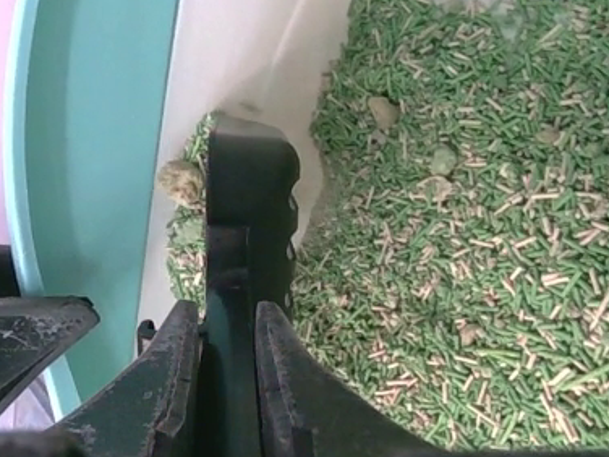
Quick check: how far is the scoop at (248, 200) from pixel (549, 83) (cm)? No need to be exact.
12 centimetres.
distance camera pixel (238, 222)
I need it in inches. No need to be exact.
7 inches.
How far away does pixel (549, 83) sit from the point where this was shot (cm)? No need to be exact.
23 centimetres.
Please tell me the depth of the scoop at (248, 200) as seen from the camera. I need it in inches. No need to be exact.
7 inches.
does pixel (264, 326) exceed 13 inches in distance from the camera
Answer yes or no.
No.
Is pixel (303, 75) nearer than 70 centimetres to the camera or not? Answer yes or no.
Yes.
